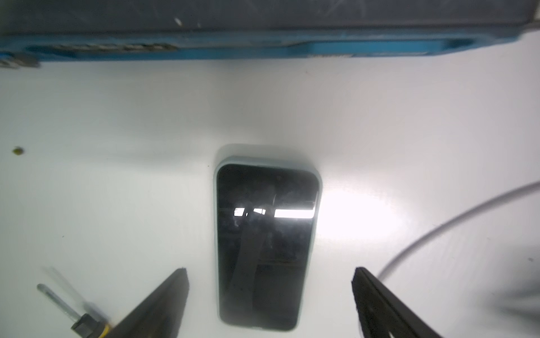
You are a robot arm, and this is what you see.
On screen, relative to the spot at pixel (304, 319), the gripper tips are higher.
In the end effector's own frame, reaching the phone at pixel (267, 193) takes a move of 0.1 cm to the left, 1.4 cm up and 4.8 cm forward.
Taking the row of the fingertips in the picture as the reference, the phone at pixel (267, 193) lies above it.
